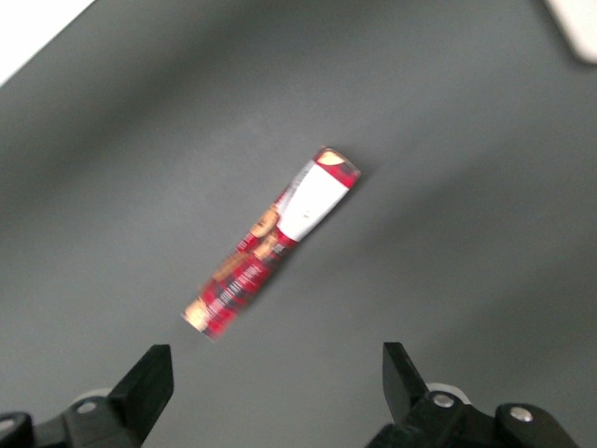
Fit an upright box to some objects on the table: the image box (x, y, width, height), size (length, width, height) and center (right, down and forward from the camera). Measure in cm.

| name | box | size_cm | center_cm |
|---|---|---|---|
| red snack packet | [182, 147, 178, 193] | [25.2, 5.2, 5.8] | [-3.4, 2.3, 41.5] |

